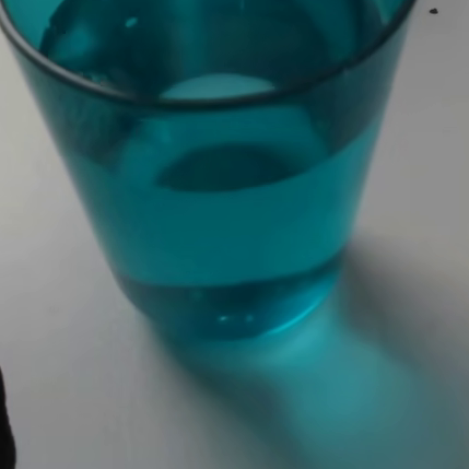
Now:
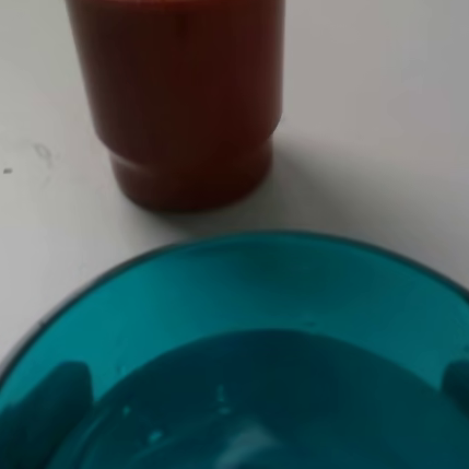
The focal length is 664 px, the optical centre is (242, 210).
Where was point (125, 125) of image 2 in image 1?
out of view
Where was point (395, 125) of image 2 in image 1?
out of view
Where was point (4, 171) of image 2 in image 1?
out of view
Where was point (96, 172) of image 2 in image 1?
out of view
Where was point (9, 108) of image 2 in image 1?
out of view
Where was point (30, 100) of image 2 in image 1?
out of view
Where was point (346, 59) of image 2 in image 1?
out of view
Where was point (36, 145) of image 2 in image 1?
out of view
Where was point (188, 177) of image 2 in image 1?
out of view
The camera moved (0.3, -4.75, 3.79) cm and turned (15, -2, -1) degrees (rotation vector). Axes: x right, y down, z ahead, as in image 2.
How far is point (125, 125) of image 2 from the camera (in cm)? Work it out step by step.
Match in image 1: out of view, so can't triangulate
Depth ≈ 23.5 cm
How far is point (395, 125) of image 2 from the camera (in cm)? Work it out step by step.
Match in image 1: out of view, so can't triangulate
Depth ≈ 30.6 cm
